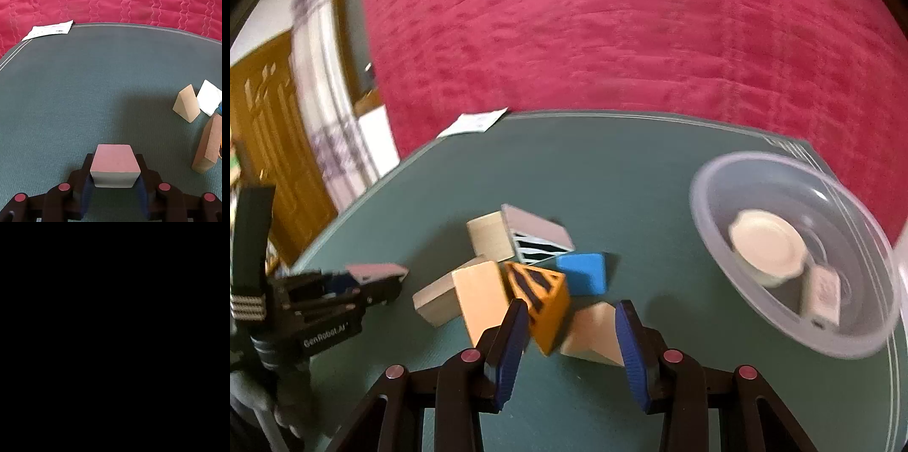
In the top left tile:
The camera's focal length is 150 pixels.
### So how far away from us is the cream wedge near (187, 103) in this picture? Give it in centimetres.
Approximately 15.8 cm

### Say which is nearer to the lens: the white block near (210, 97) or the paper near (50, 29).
The white block

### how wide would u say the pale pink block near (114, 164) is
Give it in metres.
Approximately 0.031 m

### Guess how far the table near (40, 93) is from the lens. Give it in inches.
Approximately 7.5 in

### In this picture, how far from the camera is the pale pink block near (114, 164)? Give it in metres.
Approximately 0.095 m

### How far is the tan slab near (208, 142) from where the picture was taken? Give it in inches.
Approximately 4.5 in

